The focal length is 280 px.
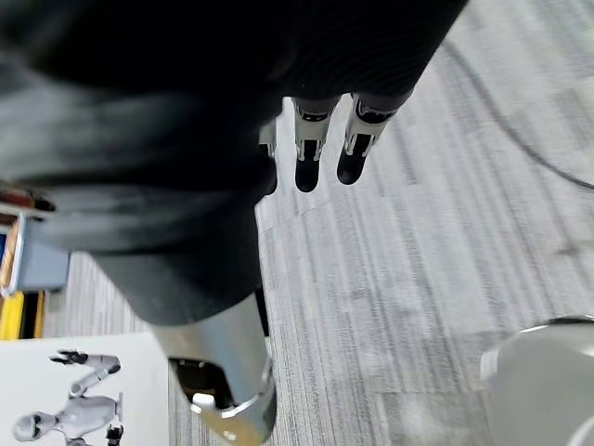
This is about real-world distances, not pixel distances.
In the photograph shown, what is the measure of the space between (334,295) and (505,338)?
31.3cm

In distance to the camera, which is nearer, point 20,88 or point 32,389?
point 20,88

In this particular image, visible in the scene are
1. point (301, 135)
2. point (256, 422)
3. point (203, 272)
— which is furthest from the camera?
point (301, 135)

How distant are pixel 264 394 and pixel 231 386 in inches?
0.69

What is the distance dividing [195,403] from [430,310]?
519 millimetres

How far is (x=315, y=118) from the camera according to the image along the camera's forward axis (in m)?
0.133

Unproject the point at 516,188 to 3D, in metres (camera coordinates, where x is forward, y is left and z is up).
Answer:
(0.456, -0.377, 0.073)

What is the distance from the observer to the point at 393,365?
0.531 m

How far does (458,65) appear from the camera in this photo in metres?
0.536

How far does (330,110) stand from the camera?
12.8 cm

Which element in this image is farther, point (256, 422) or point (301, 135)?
point (301, 135)

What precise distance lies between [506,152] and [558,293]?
23.6cm

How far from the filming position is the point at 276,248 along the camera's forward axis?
31.20 inches

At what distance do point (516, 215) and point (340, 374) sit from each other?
1.468 ft

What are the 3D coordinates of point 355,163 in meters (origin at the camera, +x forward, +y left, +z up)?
(0.163, -0.040, 0.040)

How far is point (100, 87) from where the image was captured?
42mm

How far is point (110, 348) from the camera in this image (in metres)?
0.905

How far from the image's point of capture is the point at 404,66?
69mm

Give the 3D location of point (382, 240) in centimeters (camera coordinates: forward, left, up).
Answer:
(58.4, -19.9, -1.6)

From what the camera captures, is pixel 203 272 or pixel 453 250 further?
pixel 453 250

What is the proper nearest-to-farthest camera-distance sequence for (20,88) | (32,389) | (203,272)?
1. (20,88)
2. (203,272)
3. (32,389)

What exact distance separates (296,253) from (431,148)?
0.391 m

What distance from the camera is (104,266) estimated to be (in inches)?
2.37
